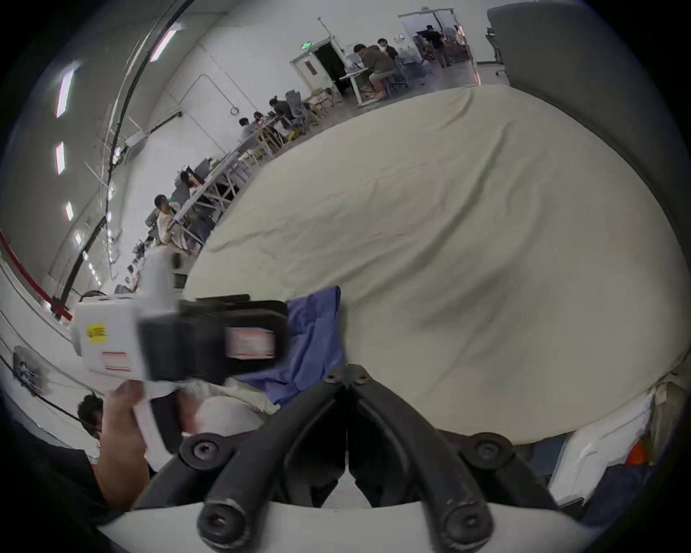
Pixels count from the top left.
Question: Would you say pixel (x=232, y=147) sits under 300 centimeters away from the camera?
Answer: Nope.

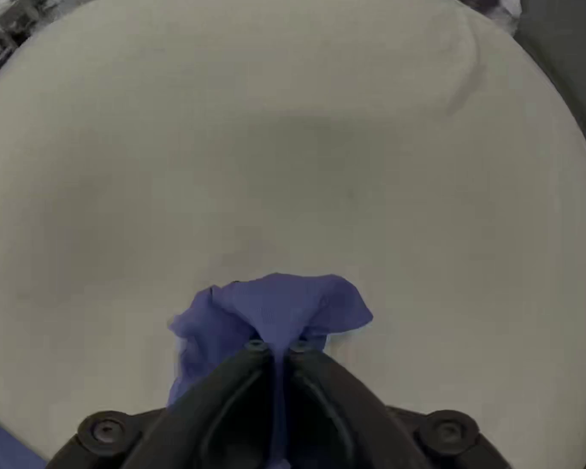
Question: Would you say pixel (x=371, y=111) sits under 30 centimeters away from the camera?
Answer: Yep.

